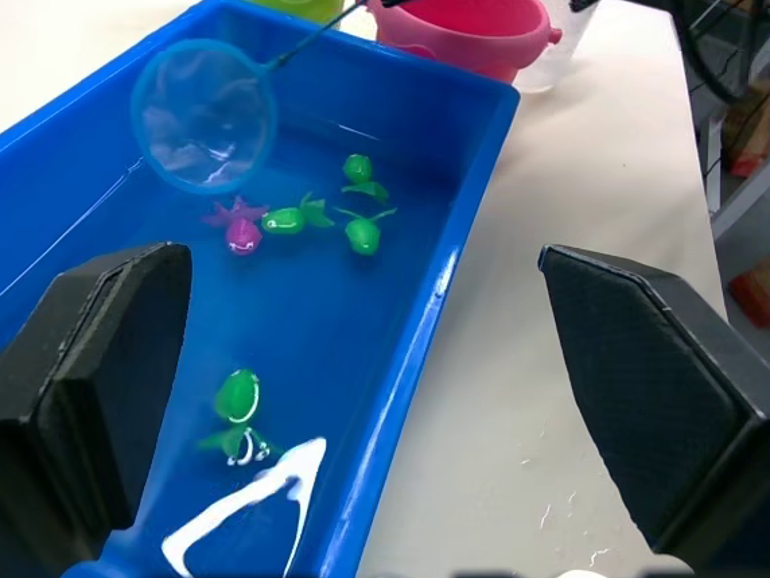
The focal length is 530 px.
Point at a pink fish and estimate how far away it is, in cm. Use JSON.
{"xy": [241, 233], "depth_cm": 26.5}
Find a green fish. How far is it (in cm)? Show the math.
Location: (364, 235)
Edge pixels: (367, 219), (367, 255)
Size in pixels = 255 - 219 = 36 px
Physical size ≈ 1.9 cm
Distance = focal length * physical size / size in pixels = 530 * 1.9 / 36 = 28.0 cm
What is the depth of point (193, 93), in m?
0.26
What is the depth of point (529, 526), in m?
0.22
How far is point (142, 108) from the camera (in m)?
0.24
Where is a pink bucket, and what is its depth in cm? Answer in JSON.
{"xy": [463, 35], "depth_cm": 31.9}
